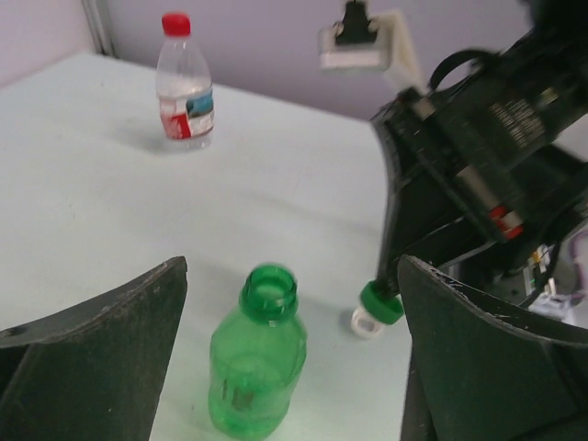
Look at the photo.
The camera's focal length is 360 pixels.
Quick question: the uncapped green bottle or the red cap located at (175, 23), which is closer to the gripper's fingertips?
the uncapped green bottle
Quick check: is the gripper on the right side of the white cap located at (364, 322)? (Y/N)
N
Which direction, right or left, gets the red cap located at (175, 23) over to the green cap located at (381, 301)?
right
The red cap located at (175, 23) won't move. To reach it, does the green cap located at (381, 301) go up or down in the image?
up
Relative to the white cap located at (364, 322), is the green cap located at (381, 301) farther from or closer to the camera?
closer
in the picture, is the white cap located at (364, 322) down or up relative to the red cap located at (175, 23)?
down
